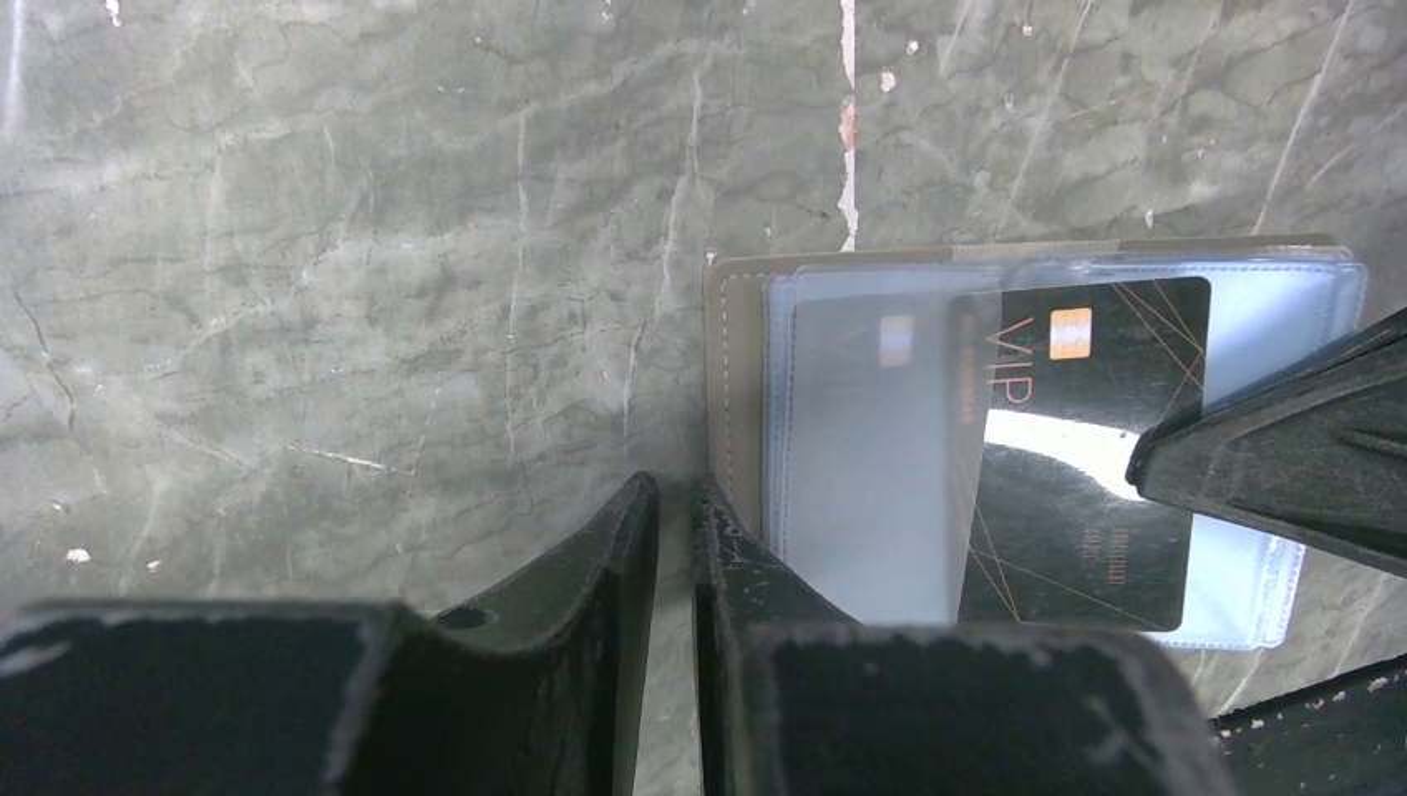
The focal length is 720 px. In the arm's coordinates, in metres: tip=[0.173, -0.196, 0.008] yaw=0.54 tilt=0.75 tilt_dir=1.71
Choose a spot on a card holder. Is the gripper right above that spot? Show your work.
Card holder: at (740, 382)
Going straight down, the gripper lands at: (665, 479)
Gap right in the picture ≈ 0.016 m
Gap up in the picture ≈ 0.021 m
Picture right, in the arm's axes = (cos(yaw), sin(yaw)) = (cos(0.54), sin(0.54)) = (0.858, 0.514)
Picture up, in the arm's axes = (-sin(yaw), cos(yaw)) = (-0.514, 0.858)
Move = gap right × picture right + gap up × picture up = 0.016 × (0.858, 0.514) + 0.021 × (-0.514, 0.858) = (0.003, 0.026) m
Goal = tip + move = (0.173, -0.196) + (0.003, 0.026) = (0.176, -0.170) m
Length of the move = √(0.003² + 0.026²) = 0.026 m
Lined up (within 0.02 m)? 0.026 ≥ 0.02, so no
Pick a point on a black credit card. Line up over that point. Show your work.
Black credit card: at (1079, 481)
Going straight down, the gripper lands at: (665, 479)
Gap right in the picture ≈ 0.092 m
Gap up in the picture ≈ -0.003 m
Picture right, in the arm's axes = (cos(yaw), sin(yaw)) = (cos(0.54), sin(0.54)) = (0.858, 0.514)
Picture up, in the arm's axes = (-sin(yaw), cos(yaw)) = (-0.514, 0.858)
Move = gap right × picture right + gap up × picture up = 0.092 × (0.858, 0.514) + (-0.003) × (-0.514, 0.858) = (0.080, 0.045) m
Goal = tip + move = (0.173, -0.196) + (0.080, 0.045) = (0.253, -0.151) m
Length of the move = √(0.080² + 0.045²) = 0.092 m
Already lined up (within 0.02 m)? 0.092 ≥ 0.02, so no
